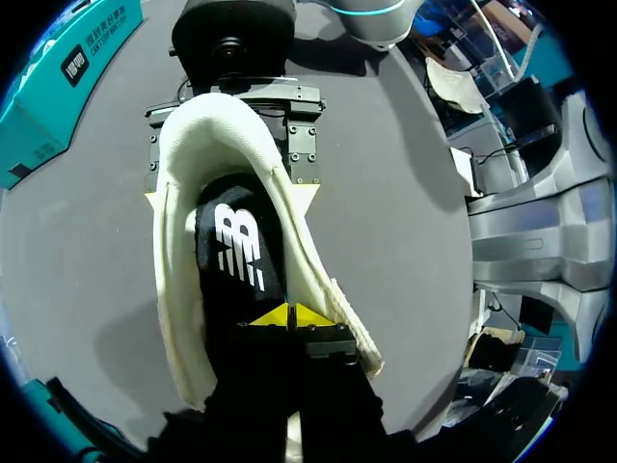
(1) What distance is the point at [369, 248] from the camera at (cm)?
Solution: Roughly 20.4 centimeters
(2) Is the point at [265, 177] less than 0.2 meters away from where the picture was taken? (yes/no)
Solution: Yes
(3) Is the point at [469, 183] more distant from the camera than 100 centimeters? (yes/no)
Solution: No
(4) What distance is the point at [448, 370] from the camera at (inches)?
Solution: Roughly 9.0 inches
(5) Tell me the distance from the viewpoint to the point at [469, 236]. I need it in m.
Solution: Roughly 0.267 meters
